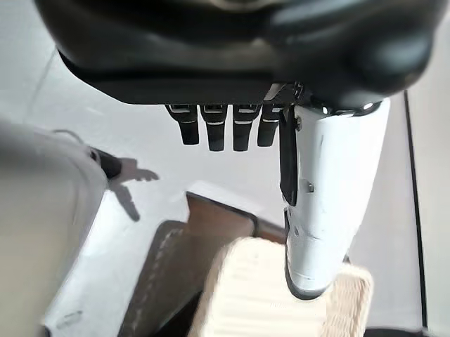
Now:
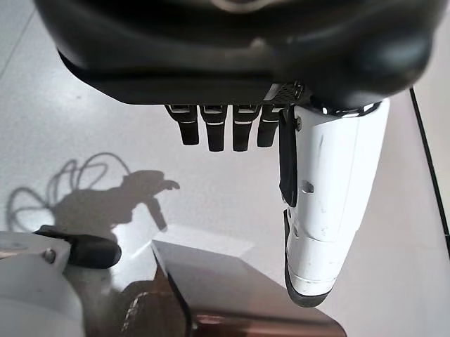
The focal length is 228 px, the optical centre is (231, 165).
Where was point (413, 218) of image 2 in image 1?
[423, 204]
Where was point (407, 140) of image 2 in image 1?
[426, 140]
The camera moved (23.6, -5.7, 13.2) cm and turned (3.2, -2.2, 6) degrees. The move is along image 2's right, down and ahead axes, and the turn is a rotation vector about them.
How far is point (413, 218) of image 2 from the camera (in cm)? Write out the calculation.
Match in image 1: (423, 204)
Lens distortion: small
Corrected for the turn = (423, 204) rotated by (-3.2, 2.2, -6) degrees = (444, 197)
Parallax in x = 444 - 413 = 31 px
Pixels from centre = 444 - 231 = 213 px
Depth = (focal length * move right - pixels from centre * move ahead) / parallax = (228 * 23.6 - 213 * 13.2) / 31 = (5380.8 - 2811.6) / 31 = 2569.2 / 31 = 82.9 cm
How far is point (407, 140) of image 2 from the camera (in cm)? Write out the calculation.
Match in image 1: (426, 140)
Lens distortion: small
Corrected for the turn = (426, 140) rotated by (-3.2, 2.2, -6) degrees = (437, 131)
Parallax in x = 437 - 407 = 30 px
Pixels from centre = 437 - 231 = 206 px
Depth = (focal length * move right - pixels from centre * move ahead) / parallax = (228 * 23.6 - 206 * 13.2) / 30 = (5380.8 - 2719.2) / 30 = 2661.6 / 30 = 88.7 cm
